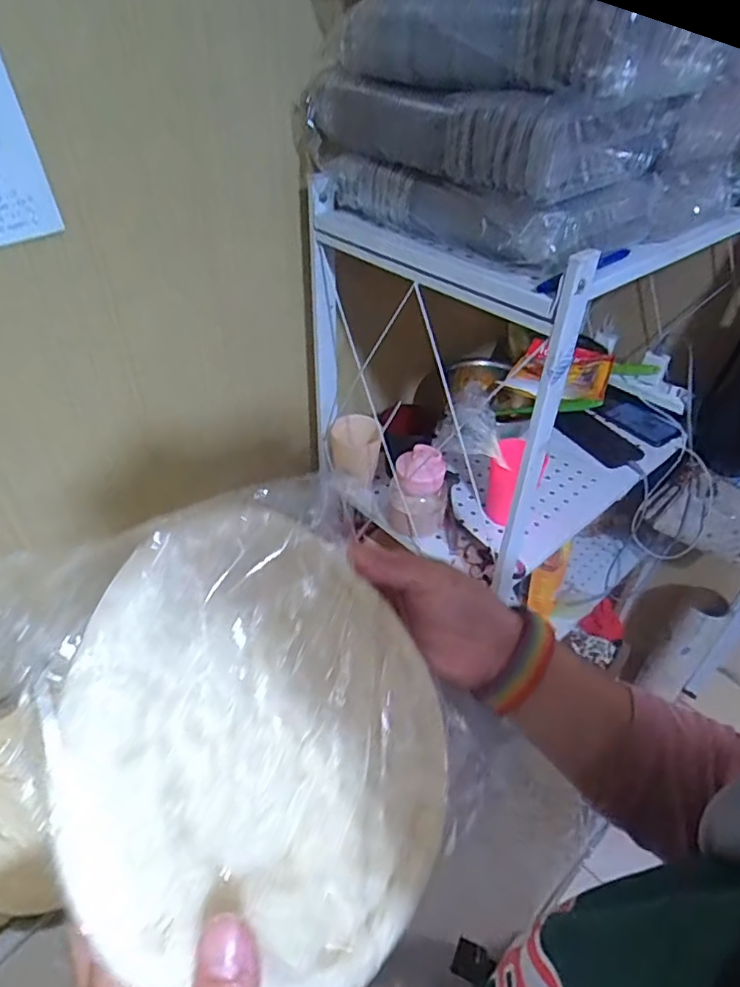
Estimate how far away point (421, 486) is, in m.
0.75
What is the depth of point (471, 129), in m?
0.50
